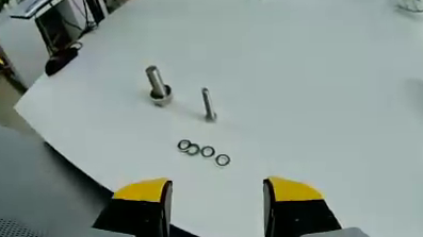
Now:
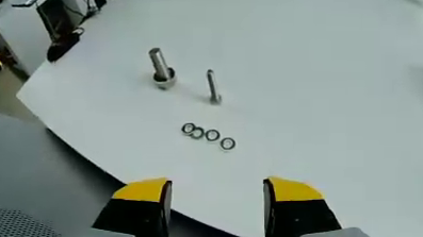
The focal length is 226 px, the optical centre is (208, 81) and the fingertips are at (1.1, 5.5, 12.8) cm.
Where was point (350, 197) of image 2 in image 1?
[348, 207]
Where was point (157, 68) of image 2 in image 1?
[153, 85]
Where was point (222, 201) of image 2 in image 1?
[217, 215]
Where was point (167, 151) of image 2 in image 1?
[163, 167]
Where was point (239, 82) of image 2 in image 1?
[234, 98]
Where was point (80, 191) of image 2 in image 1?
[76, 204]
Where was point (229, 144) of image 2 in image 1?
[224, 160]
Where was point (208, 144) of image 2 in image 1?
[203, 160]
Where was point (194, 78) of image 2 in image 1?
[190, 95]
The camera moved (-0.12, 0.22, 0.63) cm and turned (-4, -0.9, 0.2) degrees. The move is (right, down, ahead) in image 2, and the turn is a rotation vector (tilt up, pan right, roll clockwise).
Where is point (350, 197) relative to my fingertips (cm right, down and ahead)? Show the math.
Same point in image 1: (348, 207)
Lens distortion: too large to triangulate
Estimated depth ≈ 19.4 cm
Right of the camera ≈ 16.0 cm
Down from the camera ≈ 13.1 cm
Offset = (right, down, depth) - fingertips = (16.0, 13.1, 19.4) - (1.1, 5.5, 12.8) = (14.9, 7.6, 6.6) cm
Between the fingers? no
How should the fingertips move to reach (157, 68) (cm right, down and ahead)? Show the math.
Same point in image 1: (153, 85)
Lens distortion: small
Corrected for the turn = (153, 85) rotated by (4, 0.9, -0.2) degrees = (157, 69)
Disparity in y = 69 - 68 = 1 px, too small to triangulate
Estimated depth ≈ 33.3 cm
Right of the camera ≈ -7.7 cm
Down from the camera ≈ -2.0 cm
Offset = (right, down, depth) - fingertips = (-7.7, -2.0, 33.3) - (1.1, 5.5, 12.8) = (-8.8, -7.5, 20.5) cm
Between the fingers? no
